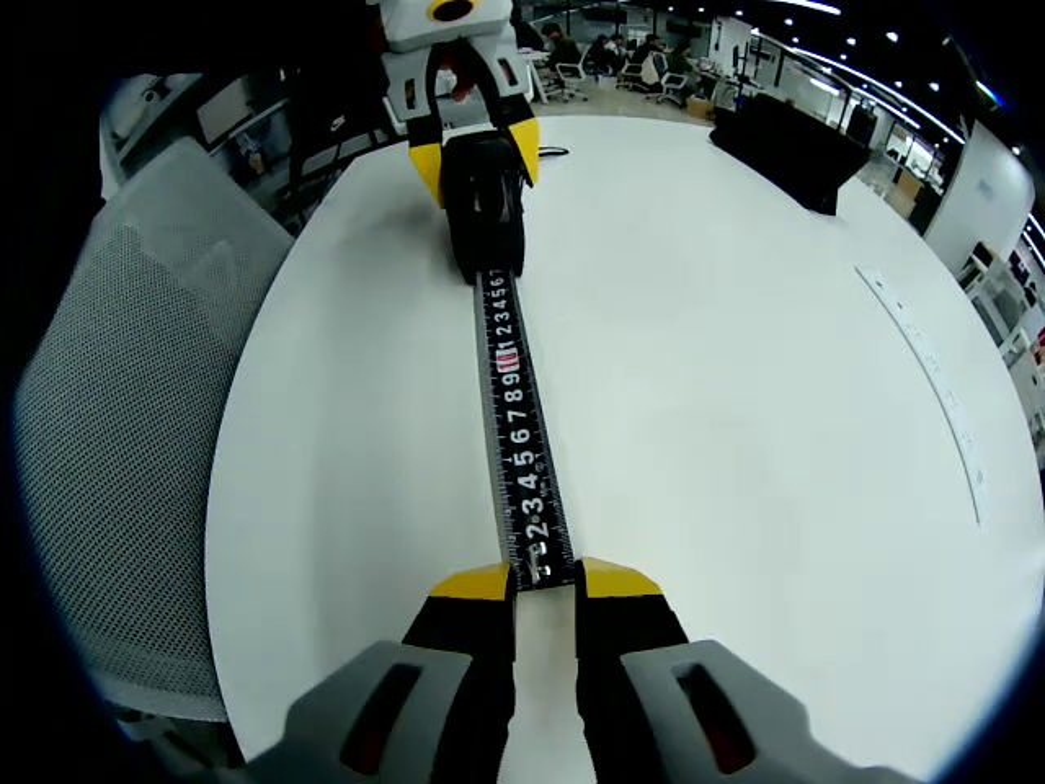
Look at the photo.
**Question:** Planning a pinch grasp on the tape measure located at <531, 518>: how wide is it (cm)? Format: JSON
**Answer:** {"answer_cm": 2.5}

